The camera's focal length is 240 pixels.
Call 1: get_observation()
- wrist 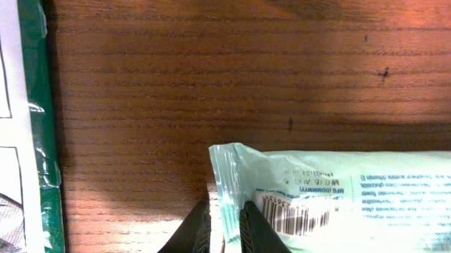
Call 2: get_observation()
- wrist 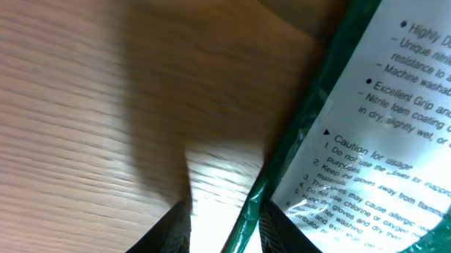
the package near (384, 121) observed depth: 0.081 m
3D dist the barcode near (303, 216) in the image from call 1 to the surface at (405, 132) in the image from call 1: 0.053 m
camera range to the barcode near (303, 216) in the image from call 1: 0.088 m
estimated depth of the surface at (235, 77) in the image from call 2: 0.077 m
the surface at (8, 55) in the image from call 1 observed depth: 0.065 m
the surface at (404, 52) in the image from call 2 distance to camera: 0.073 m
